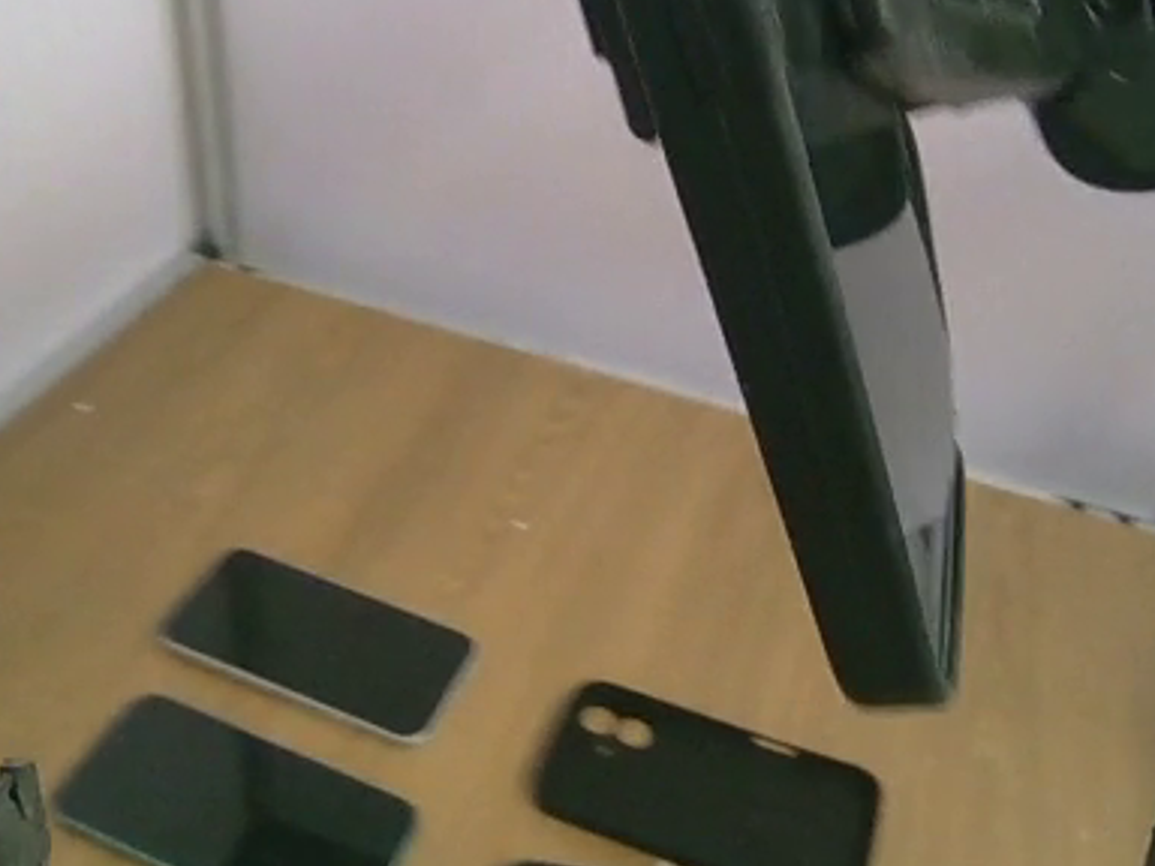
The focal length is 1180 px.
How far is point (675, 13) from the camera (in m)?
0.094
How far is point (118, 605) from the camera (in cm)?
59.5
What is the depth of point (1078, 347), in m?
0.733
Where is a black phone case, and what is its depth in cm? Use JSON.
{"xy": [771, 816], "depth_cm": 52.9}
